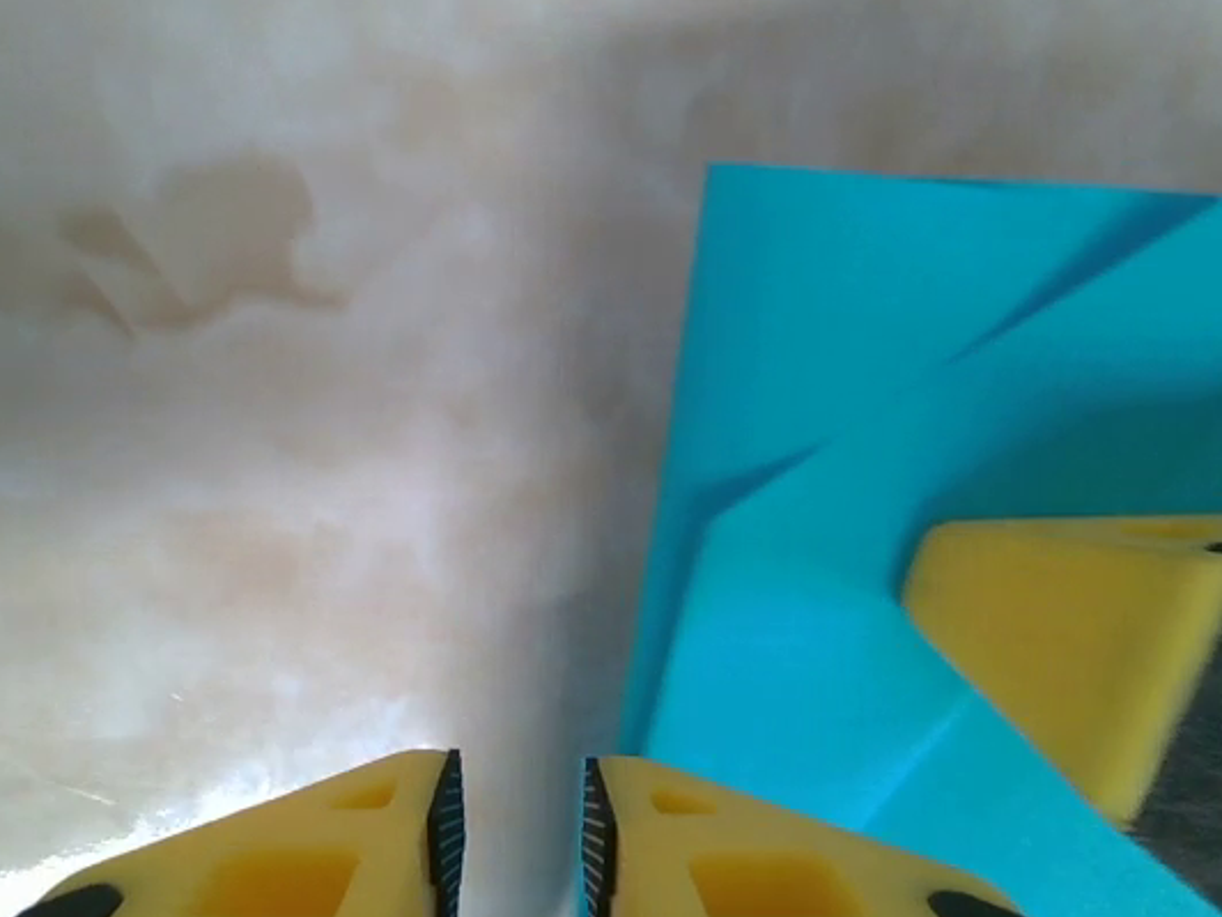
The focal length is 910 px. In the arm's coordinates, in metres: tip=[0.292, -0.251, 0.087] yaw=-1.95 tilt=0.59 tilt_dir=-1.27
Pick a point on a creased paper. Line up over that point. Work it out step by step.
Creased paper: pixel (855, 391)
Spot straight below the gripper: (324, 619)
Error right in the picture ~ 0.066 m
Error up in the picture ~ 0.042 m
Picture right, in the arm's axes = (cos(yaw), sin(yaw)) = (cos(-1.95), sin(-1.95)) = (-0.370, -0.929)
Picture up, in the arm's axes = (-sin(yaw), cos(yaw)) = (0.929, -0.370)
Move = error right * picture right + error up * picture up = 0.066 * (-0.370, -0.929) + 0.042 * (0.929, -0.370) = (0.015, -0.077) m
Target = tip + move = (0.292, -0.251) + (0.015, -0.077) = (0.307, -0.328) m
Length of the move = sqrt(0.015**2 + (-0.077)**2) = 0.078 m
Already lined up (within 0.02 m)? 0.078 >= 0.02, so no
